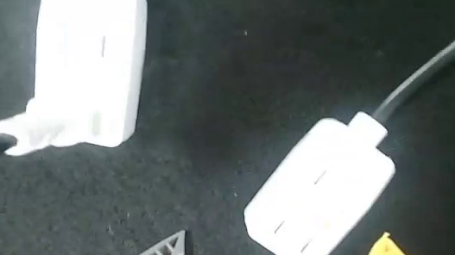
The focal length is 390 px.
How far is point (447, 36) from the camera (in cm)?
13.4
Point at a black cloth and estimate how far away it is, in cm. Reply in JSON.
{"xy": [252, 60], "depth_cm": 13.9}
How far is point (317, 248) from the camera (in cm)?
13.4
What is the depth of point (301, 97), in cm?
14.2
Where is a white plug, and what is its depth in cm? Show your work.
Pixel: (333, 175)
Edges: (272, 252), (376, 121)
Span in the image = √((376 - 272)² + (252 - 121)²) = 167 px
Physical span ≈ 5.6 cm
Depth = focal length · physical span / span in the image = 390 · 5.6 / 167 = 13.1 cm
